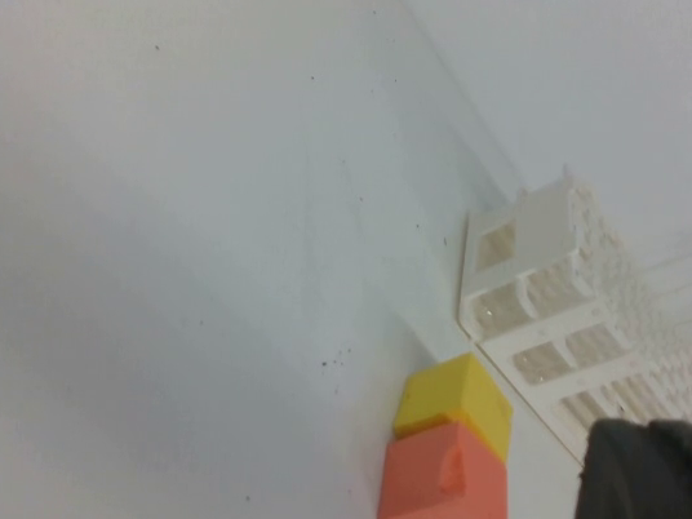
> Between point (604,455) and point (604,94), what's the distance in cm?
54.4 cm.
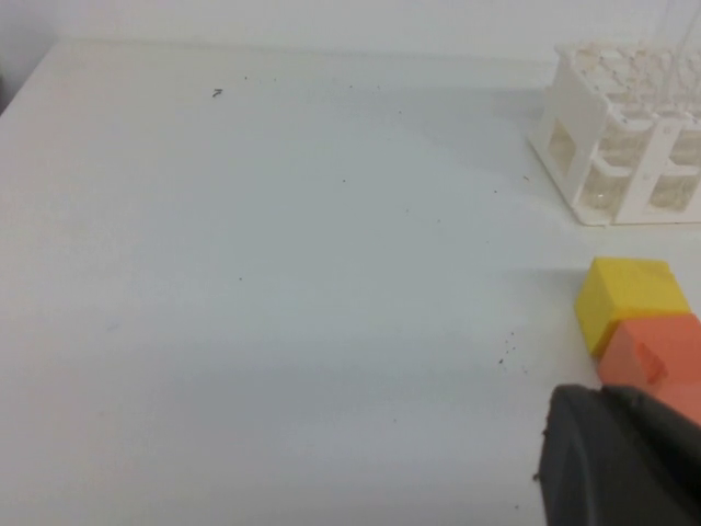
> Between point (64,344) and point (681,363), what's the distance in cm?
26.9 cm.
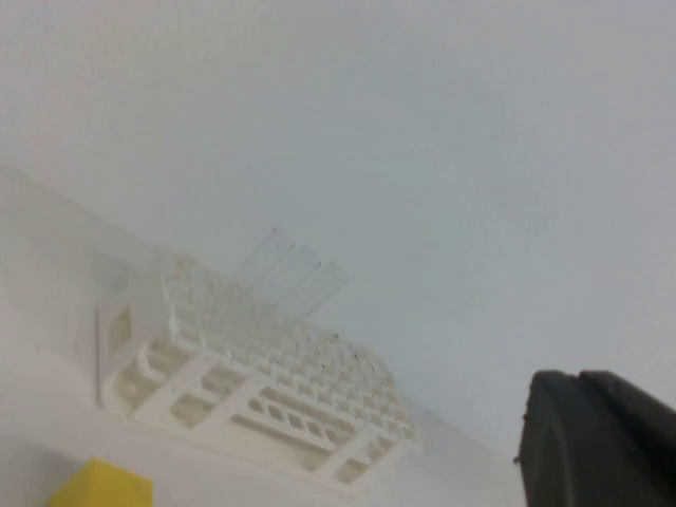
> Between point (331,148) and point (476,261), what's the distance in cm?
21.8 cm.
